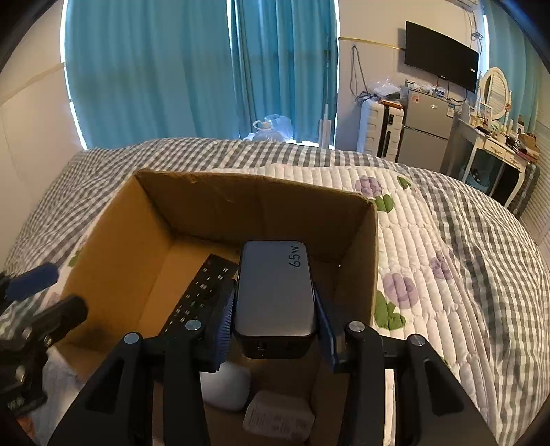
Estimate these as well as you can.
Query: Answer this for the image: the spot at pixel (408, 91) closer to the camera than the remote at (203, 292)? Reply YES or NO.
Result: NO
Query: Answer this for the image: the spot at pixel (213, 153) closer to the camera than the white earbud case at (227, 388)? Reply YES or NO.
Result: NO
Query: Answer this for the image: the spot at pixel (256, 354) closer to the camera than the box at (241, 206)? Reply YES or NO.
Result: YES
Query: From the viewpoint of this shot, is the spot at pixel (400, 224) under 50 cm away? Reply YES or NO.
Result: YES
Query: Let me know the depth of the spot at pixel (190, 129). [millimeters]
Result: I'd estimate 1256 mm.
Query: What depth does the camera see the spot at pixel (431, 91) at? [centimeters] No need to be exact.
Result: Roughly 96 cm from the viewpoint.
